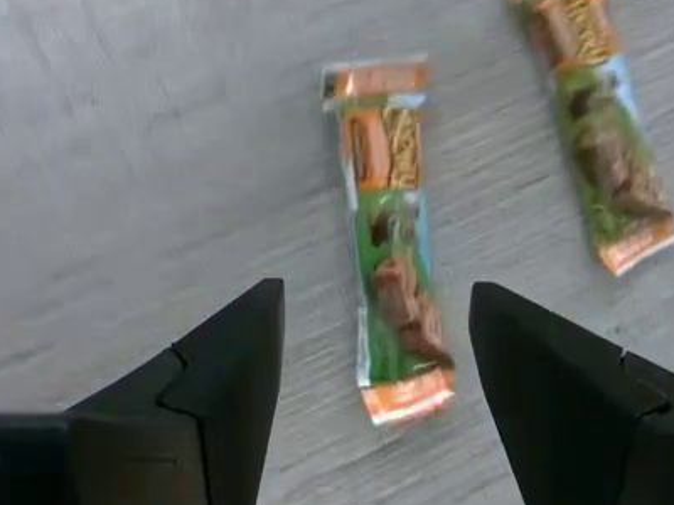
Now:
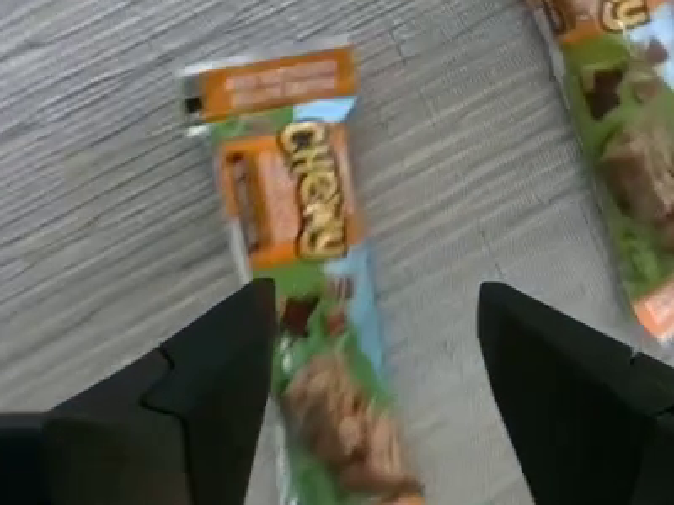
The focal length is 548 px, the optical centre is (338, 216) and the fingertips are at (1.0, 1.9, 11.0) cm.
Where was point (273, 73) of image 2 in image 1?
[378, 74]
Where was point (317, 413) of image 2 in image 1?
[393, 291]
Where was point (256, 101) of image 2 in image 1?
[367, 91]
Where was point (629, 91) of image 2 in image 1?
[594, 104]
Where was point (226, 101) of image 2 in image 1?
[348, 89]
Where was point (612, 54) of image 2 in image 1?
[584, 80]
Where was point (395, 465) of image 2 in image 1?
[438, 338]
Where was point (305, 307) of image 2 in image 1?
[390, 219]
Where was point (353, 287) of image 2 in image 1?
[418, 213]
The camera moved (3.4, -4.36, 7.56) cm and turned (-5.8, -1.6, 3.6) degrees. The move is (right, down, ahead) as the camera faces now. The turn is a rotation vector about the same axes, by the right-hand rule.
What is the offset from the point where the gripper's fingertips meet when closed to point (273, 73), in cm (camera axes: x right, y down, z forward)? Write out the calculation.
In image 1: (378, 74)
Lens distortion: small
Without the rotation = (378, 74) rotated by (5.8, 1.6, -3.6) degrees = (384, 10)
Disparity in x = 384 − 273 = 111 px
Pixels from centre = 384 − 338 = 46 px
Depth = (focal length × move right − pixels from centre × move ahead) ÷ disparity = (548 × 3.4 − 46 × 7.56) ÷ 111 = (1863.2 − 347.76) ÷ 111 = 1515.44 ÷ 111 = 13.7 cm
Right of the camera = (x − centre x) × depth ÷ focal length = (273 − 338) × 13.7 ÷ 548 = -1.6 cm
Down from the camera = (y − centre y) × depth ÷ focal length = (73 − 216) × 13.7 ÷ 548 = -3.6 cm
From the fingertips = (right, down, depth) − fingertips = (-1.6, -3.6, 13.7) − (1.0, 1.9, 11.0) = (-2.6, -5.5, 2.7) cm
Between the fingers? no
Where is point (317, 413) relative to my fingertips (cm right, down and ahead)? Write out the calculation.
In image 1: (393, 291)
Lens distortion: small
Without the rotation = (393, 291) rotated by (5.8, 1.6, -3.6) degrees = (411, 231)
Disparity in y = 231 − 413 = -182 px
Pixels from centre = 231 − 216 = 15 px
Depth = (focal length × move down − pixels from centre × move ahead) ÷ disparity = (548 × (-4.36) − 15 × 7.56) ÷ (-182) = (-2389.28 − 113.4) ÷ (-182) = -2502.68 ÷ (-182) = 13.8 cm
Right of the camera = (x − centre x) × depth ÷ focal length = (317 − 338) × 13.8 ÷ 548 = -0.5 cm
Down from the camera = (y − centre y) × depth ÷ focal length = (413 − 216) × 13.8 ÷ 548 = 5.0 cm
From the fingertips = (right, down, depth) − fingertips = (-0.5, 5.0, 13.8) − (1.0, 1.9, 11.0) = (-1.5, 3.1, 2.8) cm
Between the fingers? no
